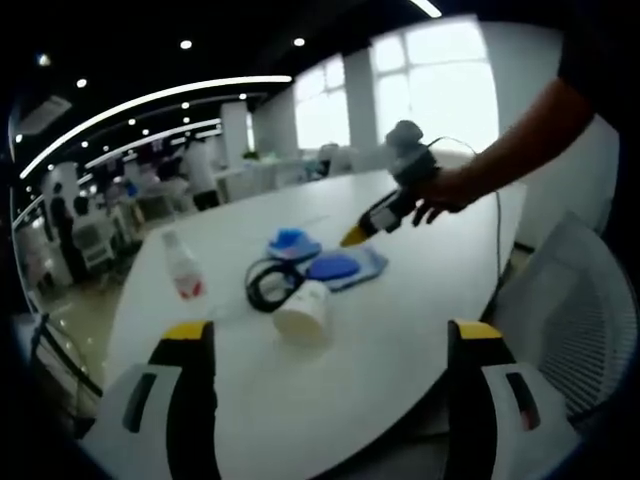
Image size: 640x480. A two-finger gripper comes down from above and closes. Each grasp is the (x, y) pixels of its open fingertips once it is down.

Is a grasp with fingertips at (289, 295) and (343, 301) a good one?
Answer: Yes

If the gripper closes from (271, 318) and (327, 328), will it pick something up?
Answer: Yes

